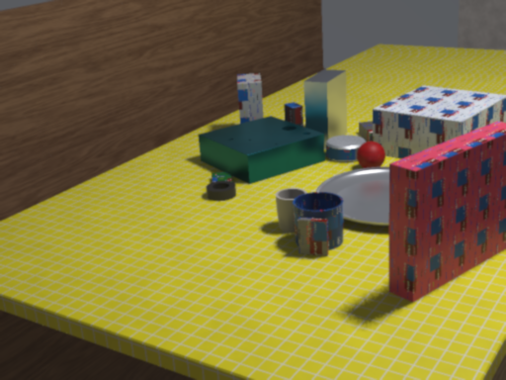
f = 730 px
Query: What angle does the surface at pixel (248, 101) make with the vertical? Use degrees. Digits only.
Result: 0
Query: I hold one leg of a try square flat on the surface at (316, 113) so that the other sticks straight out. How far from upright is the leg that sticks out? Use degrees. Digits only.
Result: 90
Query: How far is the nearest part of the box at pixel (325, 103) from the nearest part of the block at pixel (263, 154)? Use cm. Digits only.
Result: 3
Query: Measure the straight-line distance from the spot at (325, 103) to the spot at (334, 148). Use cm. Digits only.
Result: 12
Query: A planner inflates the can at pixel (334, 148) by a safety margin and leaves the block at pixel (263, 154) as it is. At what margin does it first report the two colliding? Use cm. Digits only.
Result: 1
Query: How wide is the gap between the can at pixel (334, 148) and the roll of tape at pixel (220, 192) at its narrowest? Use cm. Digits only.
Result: 24
